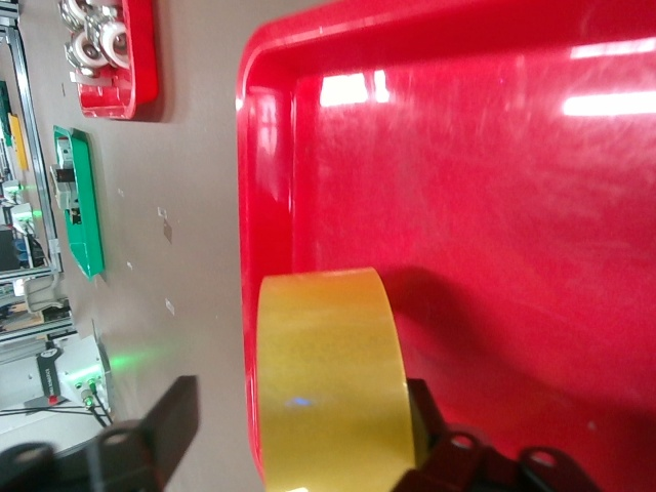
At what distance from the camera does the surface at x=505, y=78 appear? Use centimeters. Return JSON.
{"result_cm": 14.7}
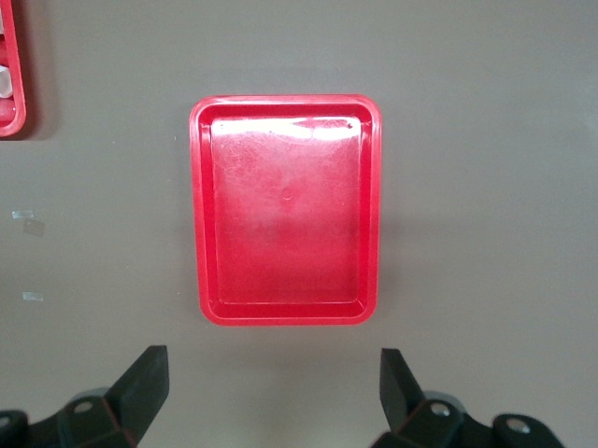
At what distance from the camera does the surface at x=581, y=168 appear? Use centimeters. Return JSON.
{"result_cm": 53.4}
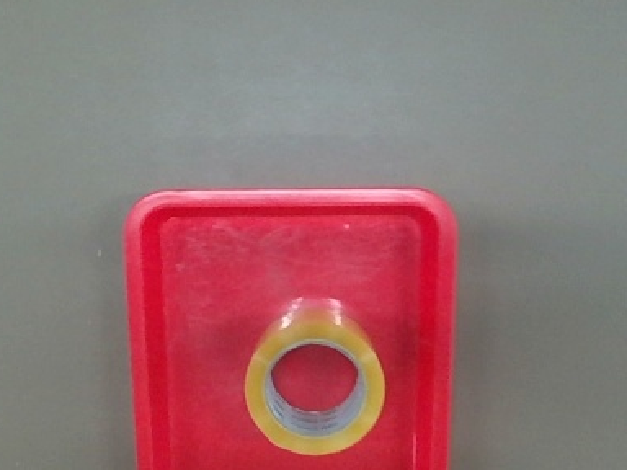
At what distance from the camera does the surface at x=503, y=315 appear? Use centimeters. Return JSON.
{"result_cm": 54.1}
